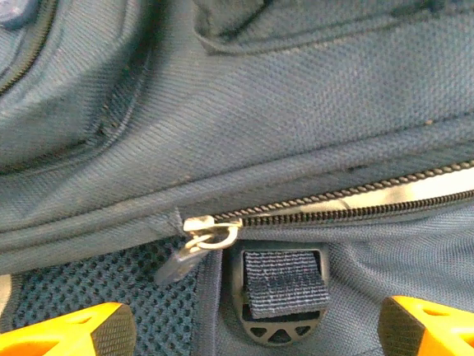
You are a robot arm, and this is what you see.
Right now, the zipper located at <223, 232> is 3 centimeters from the gripper tips.
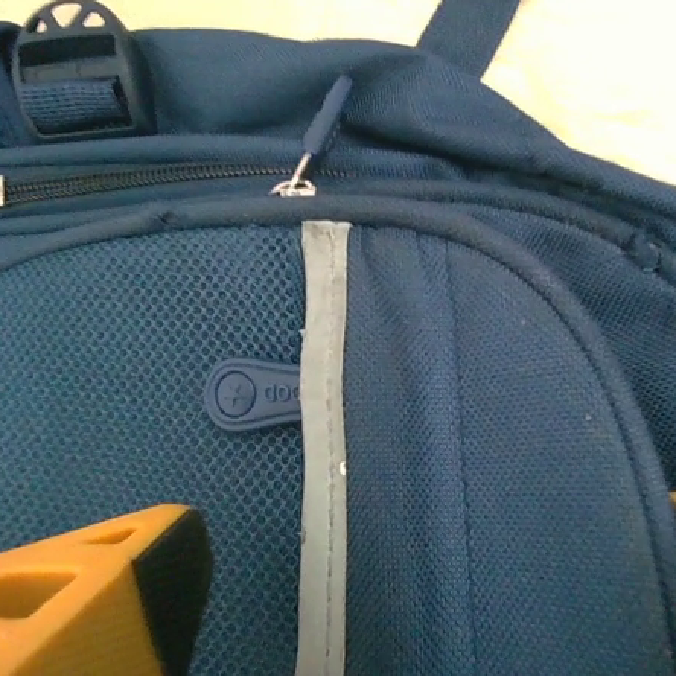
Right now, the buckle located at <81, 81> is 13 centimeters from the gripper tips.
